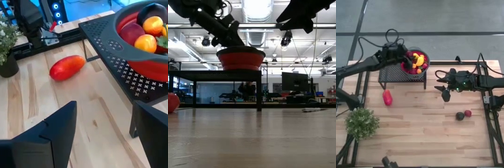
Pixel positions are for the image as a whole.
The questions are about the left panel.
The width of the red fruit located at column 66, row 66 is sixty-two millimetres.
The overall length of the red fruit located at column 66, row 66 works out to one hundred twenty millimetres.
The red fruit located at column 66, row 66 appears at a camera distance of four hundred sixty-two millimetres.
